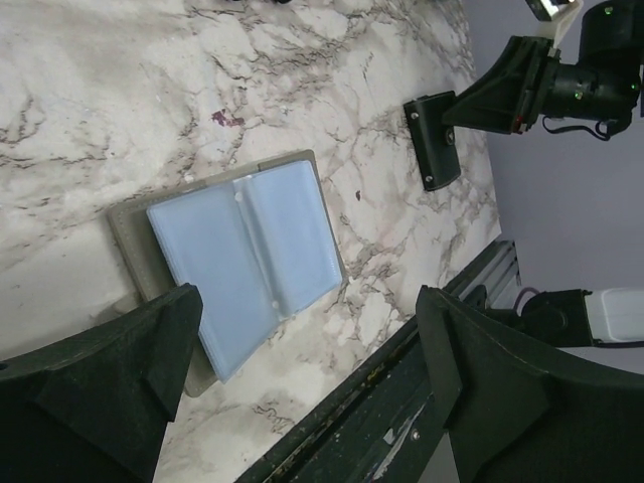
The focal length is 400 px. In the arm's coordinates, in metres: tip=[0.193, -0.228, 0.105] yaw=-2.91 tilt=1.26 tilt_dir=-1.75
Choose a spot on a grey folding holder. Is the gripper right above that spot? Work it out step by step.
Grey folding holder: at (131, 247)
Where the gripper would land: (172, 303)
Error right in the picture: about -0.028 m
Error up in the picture: about 0.025 m
Picture right, in the arm's axes = (cos(yaw), sin(yaw)) = (cos(-2.91), sin(-2.91)) = (-0.973, -0.230)
Picture up, in the arm's axes = (-sin(yaw), cos(yaw)) = (0.230, -0.973)
Move = error right * picture right + error up * picture up = -0.028 * (-0.973, -0.230) + 0.025 * (0.230, -0.973) = (0.033, -0.018) m
Target = tip + move = (0.193, -0.228) + (0.033, -0.018) = (0.226, -0.246) m
Distance to move = sqrt(0.033^2 + (-0.018)^2) = 0.038 m
Lined up (within 0.02 m)? 0.038 >= 0.02, so no
